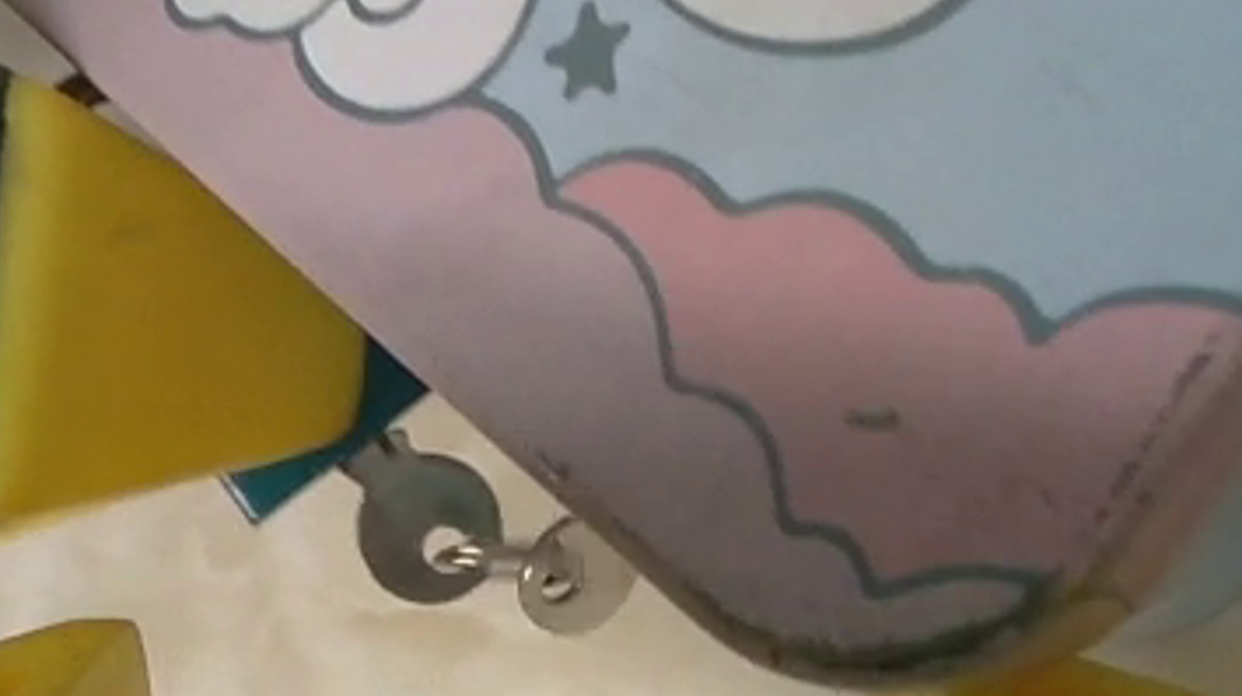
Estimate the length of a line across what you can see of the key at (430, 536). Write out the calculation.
True span ≈ 1.4 cm
Edges: (415, 452), (442, 603)
Apparent span = sqrt((442 - 415)^2 + (603 - 452)^2) = 153 px
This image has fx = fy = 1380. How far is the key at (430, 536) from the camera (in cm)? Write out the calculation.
Depth = focal length * true span / apparent span = 1380 * 1.4 / 153 = 12.6 cm
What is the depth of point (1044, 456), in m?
0.07
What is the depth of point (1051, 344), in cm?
6.7
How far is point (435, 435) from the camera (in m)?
0.18
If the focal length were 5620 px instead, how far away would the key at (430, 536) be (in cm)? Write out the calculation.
Depth = focal length * true span / apparent span = 5620 * 1.4 / 153 = 51.4 cm
